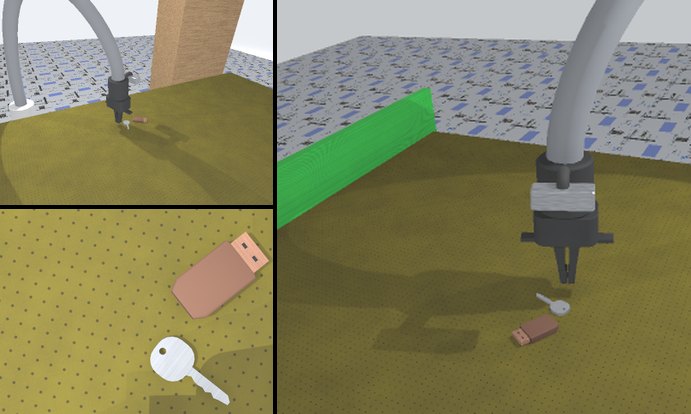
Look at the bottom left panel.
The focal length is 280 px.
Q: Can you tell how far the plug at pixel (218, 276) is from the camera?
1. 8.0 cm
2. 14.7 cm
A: 2
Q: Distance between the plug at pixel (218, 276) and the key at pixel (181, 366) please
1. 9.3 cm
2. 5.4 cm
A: 2
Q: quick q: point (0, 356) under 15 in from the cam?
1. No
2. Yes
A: 2
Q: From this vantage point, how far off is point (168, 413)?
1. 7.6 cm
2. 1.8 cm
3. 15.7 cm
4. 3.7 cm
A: 3
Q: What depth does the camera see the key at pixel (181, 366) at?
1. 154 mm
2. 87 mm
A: 1
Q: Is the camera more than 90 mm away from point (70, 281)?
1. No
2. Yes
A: 2
